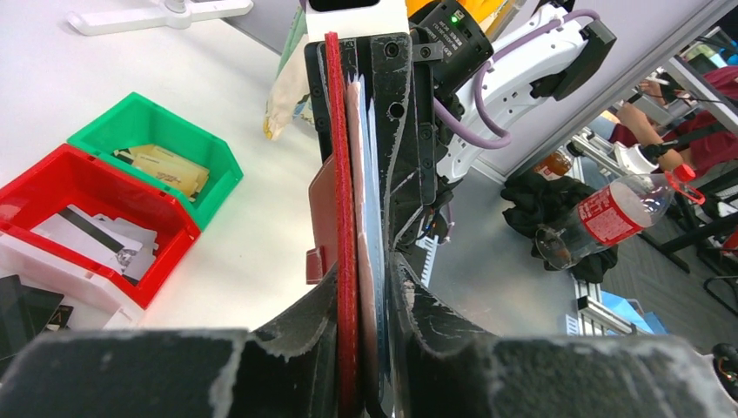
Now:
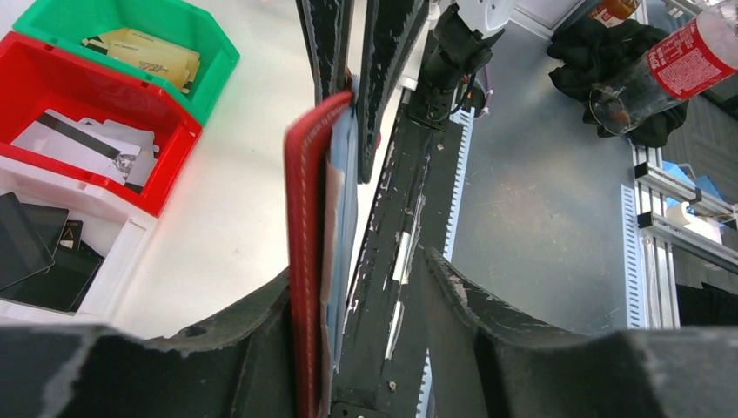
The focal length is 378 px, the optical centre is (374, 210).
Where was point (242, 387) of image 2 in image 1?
on the gripper
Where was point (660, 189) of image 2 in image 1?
[600, 321]
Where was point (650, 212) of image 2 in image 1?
hidden
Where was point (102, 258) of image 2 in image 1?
hidden
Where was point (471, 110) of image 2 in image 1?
[435, 237]
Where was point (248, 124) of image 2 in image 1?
[240, 233]
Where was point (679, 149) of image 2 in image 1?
[627, 285]
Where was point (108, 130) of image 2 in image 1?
[117, 226]
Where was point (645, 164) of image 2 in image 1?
[585, 297]
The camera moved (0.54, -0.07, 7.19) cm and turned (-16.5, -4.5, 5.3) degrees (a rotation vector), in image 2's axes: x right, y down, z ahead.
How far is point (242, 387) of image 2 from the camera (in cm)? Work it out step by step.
In image 1: it moves with the camera, so can't triangulate
Depth ≈ 6.3 cm
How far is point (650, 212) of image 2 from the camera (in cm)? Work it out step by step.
In image 1: hidden, so can't triangulate
Depth ≈ 69.7 cm
